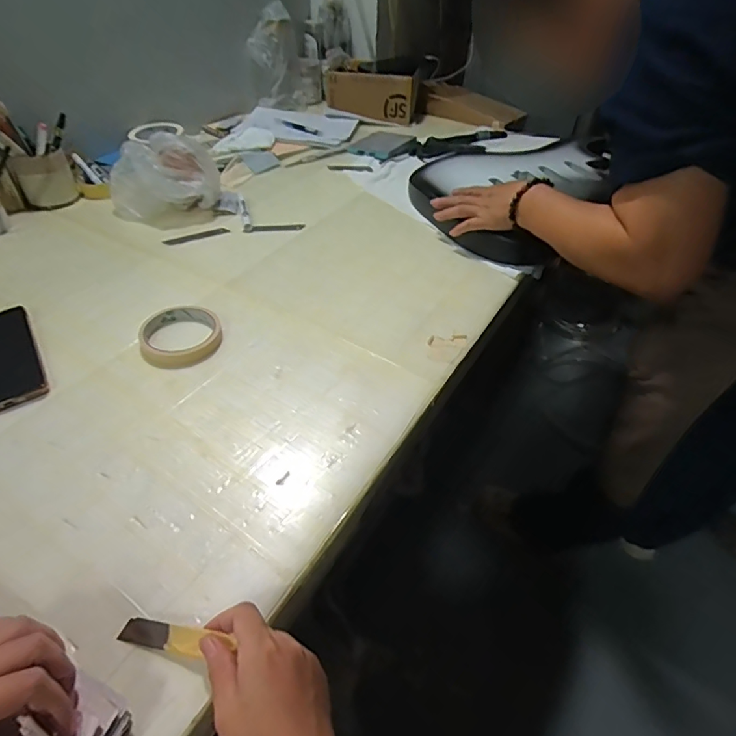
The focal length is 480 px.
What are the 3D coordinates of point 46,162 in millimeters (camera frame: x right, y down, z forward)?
(-597, -382, 898)

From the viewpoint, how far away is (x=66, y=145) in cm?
91.1

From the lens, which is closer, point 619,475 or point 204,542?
point 204,542

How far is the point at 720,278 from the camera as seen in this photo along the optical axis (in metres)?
0.62

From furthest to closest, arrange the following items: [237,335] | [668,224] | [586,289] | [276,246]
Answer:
1. [586,289]
2. [276,246]
3. [237,335]
4. [668,224]

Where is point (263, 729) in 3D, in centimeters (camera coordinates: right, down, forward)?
(-6.0, 20.7, 27.7)

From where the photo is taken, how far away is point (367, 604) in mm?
1114

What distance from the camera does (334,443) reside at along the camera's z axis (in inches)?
19.35

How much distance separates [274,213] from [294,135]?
30.4 cm

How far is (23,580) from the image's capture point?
38.4 cm

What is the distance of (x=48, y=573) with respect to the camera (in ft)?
1.28

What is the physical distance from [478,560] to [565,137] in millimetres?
948

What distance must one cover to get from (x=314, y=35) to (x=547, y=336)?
4.031ft

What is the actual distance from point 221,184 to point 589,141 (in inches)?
27.25

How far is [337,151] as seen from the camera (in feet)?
3.26

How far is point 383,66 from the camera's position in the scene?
46.05 inches

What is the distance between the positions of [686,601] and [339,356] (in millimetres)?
1062

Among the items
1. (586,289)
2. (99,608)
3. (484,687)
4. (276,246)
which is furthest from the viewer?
(586,289)

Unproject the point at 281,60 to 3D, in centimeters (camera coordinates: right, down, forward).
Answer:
(-19.7, -70.0, 110.1)

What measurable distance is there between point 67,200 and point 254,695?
98.0 centimetres

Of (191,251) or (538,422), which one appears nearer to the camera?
(191,251)

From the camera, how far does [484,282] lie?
2.266ft

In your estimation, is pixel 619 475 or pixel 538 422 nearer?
pixel 619 475
